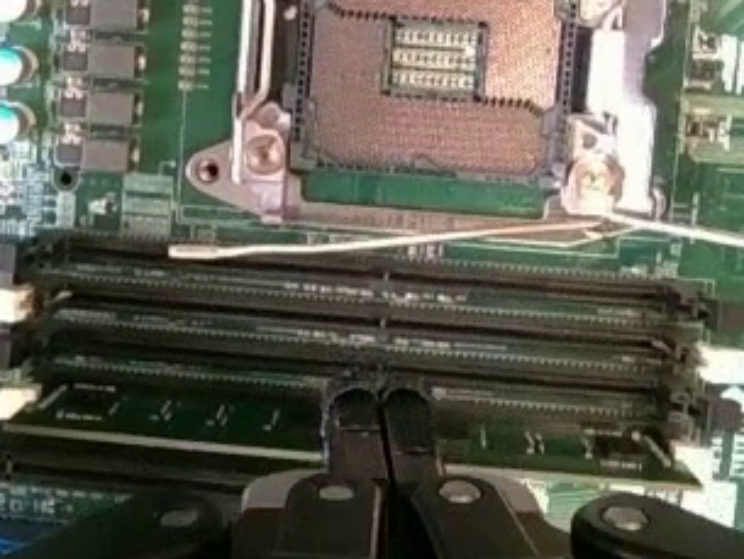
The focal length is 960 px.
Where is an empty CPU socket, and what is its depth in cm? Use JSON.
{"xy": [418, 54], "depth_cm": 20.7}
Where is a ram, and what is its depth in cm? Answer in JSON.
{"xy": [154, 416], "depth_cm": 19.4}
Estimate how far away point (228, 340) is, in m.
0.210
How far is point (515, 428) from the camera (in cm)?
20.7
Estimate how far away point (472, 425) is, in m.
0.208
